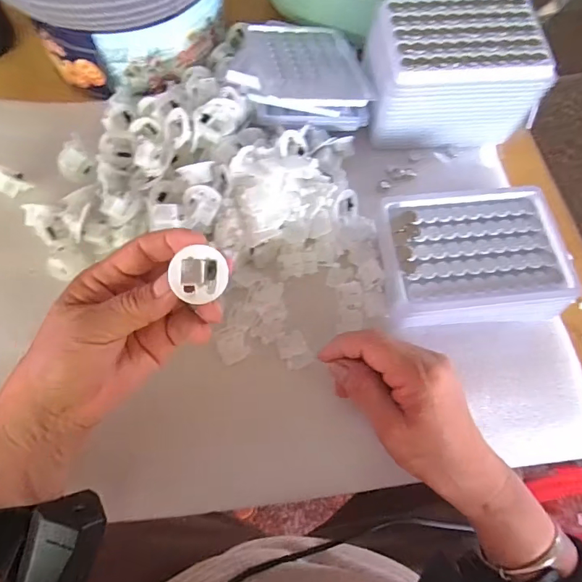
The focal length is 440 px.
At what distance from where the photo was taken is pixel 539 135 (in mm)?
1534

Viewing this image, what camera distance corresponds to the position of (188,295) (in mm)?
250

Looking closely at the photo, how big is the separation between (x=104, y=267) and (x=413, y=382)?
0.195 metres

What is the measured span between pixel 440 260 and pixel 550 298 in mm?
85

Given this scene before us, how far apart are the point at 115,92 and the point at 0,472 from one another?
1.125 feet

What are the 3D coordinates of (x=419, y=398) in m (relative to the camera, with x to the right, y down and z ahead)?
(0.076, 0.064, 0.260)

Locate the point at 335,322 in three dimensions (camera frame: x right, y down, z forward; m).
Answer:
(0.035, 0.025, 0.344)

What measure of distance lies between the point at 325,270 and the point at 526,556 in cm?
23.2

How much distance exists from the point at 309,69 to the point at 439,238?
192mm

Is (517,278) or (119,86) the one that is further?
(119,86)

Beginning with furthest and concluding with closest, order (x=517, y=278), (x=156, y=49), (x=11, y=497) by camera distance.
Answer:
(x=156, y=49), (x=517, y=278), (x=11, y=497)

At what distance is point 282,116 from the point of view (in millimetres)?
393

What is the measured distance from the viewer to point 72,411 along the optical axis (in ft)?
0.835

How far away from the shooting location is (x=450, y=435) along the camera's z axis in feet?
0.862

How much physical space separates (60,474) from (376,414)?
7.70 inches

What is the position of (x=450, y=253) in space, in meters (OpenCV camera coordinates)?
(0.120, -0.028, 0.329)

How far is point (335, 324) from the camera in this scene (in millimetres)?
344

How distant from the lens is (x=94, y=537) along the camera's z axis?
0.239 meters

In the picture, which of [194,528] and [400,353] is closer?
[400,353]

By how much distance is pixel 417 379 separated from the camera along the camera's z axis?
261 mm

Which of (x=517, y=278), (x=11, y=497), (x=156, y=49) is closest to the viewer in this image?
(x=11, y=497)

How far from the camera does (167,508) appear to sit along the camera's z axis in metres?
0.316
